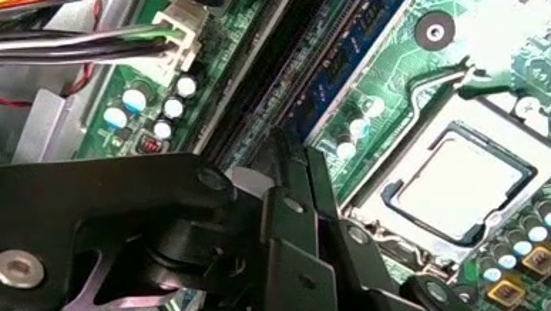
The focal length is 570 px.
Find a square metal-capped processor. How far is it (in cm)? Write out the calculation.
Pixel: (470, 161)
Edges: (404, 242), (513, 112)
Size in the image = √((513 − 404)² + (242 − 112)²) = 170 px
Actual size ≈ 5.7 cm
Distance = focal length × actual size ÷ size in the image = 570 × 5.7 ÷ 170 = 19.1 cm
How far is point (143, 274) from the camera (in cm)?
11.4
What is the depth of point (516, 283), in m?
0.208
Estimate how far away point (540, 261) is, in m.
0.202
